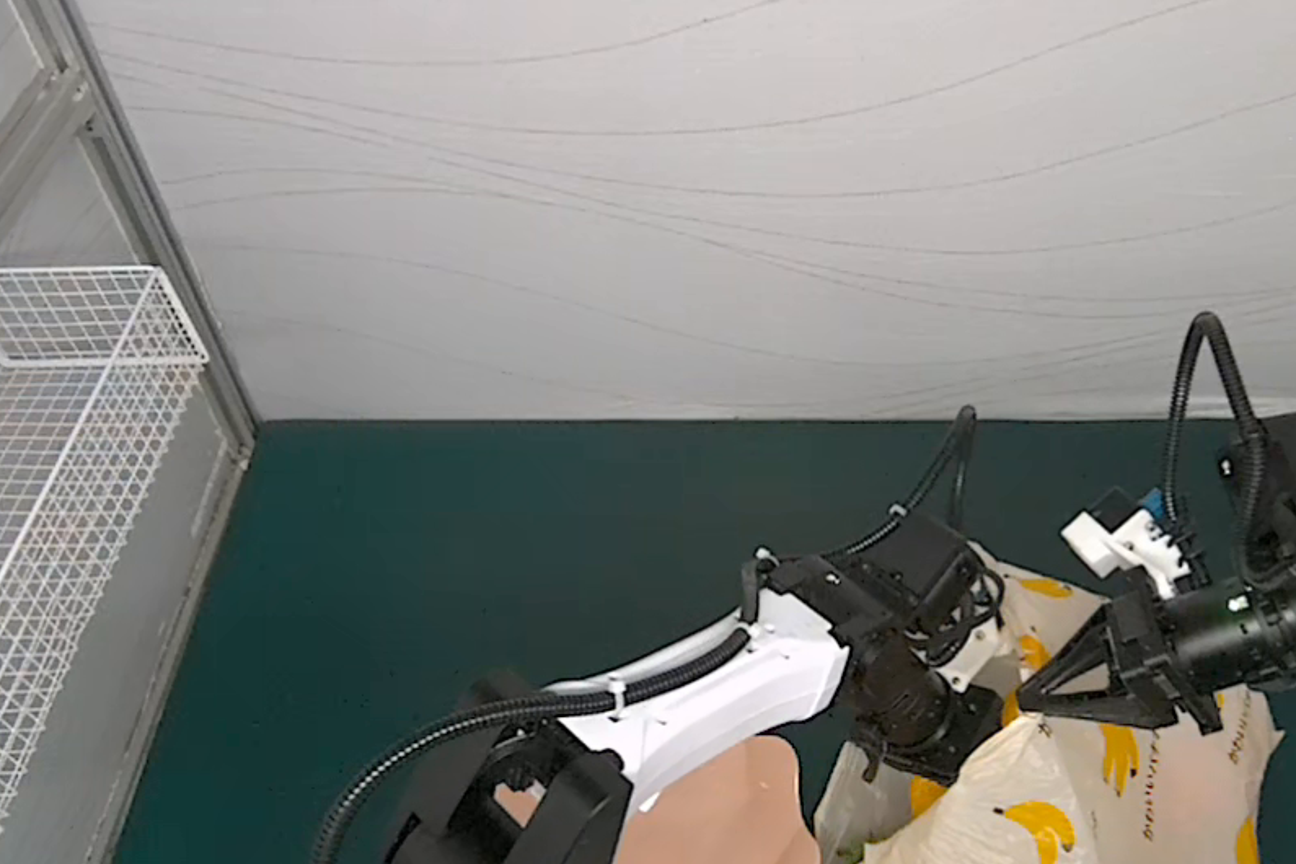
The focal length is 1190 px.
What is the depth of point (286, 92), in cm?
99.2
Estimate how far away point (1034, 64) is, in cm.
97.1
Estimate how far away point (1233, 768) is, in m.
0.870
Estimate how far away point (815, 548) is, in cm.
73.8
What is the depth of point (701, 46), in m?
0.956
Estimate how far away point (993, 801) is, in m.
0.719
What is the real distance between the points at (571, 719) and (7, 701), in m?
0.307
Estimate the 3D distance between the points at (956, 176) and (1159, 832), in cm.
56.8
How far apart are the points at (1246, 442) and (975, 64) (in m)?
0.466
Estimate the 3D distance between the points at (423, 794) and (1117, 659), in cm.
36.5
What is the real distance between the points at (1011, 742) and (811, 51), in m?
0.582
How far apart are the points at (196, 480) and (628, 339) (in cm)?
46.3
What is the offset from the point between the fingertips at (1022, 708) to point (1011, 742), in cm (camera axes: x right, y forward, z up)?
-0.9, -1.3, -1.8
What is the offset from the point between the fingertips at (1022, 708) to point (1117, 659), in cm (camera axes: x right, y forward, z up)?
3.5, -7.5, 3.8
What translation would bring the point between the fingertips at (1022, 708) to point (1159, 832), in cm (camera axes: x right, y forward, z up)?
11.8, 10.8, -10.2
